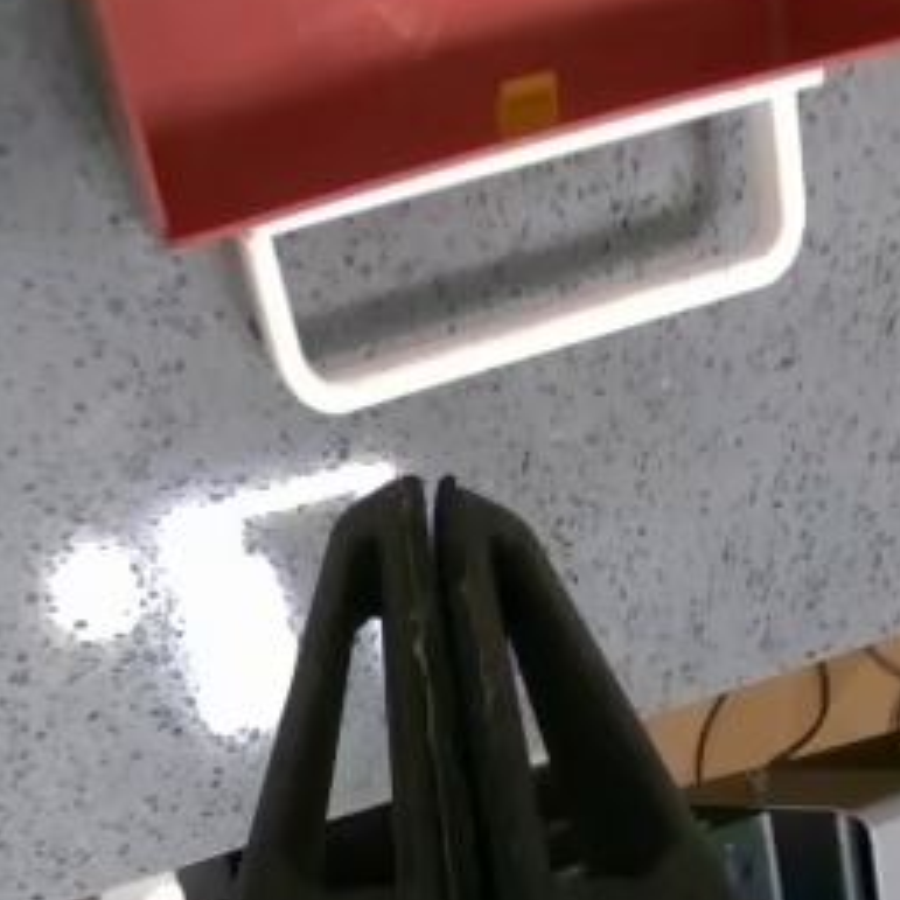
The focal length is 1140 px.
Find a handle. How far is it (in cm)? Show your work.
Position in the image: (600, 313)
Endpoints: (265, 329), (801, 168)
Size in pixels = sqrt((801 - 265)^2 + (329 - 168)^2) = 560 px
Physical size: about 14.9 cm
Distance = focal length * physical size / size in pixels = 1140 * 14.9 / 560 = 30.3 cm
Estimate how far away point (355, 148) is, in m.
0.303
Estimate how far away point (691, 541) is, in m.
0.367
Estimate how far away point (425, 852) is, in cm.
8.3
